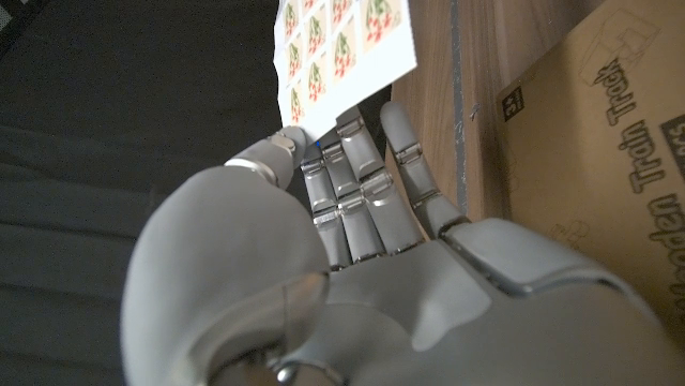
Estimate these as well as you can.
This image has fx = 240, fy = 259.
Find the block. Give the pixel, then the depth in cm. not in view
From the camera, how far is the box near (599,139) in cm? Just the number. 12.6
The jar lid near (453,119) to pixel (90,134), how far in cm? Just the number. not in this picture
